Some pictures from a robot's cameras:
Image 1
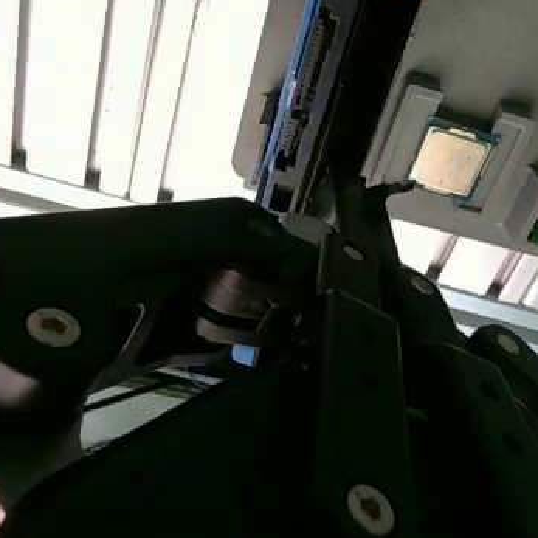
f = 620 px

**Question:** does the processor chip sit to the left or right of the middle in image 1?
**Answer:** Right

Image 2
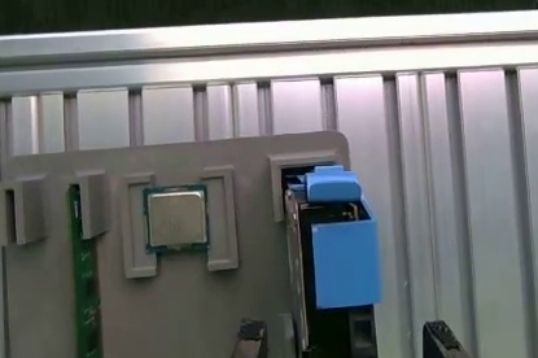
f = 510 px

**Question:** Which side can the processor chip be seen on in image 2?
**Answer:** Left

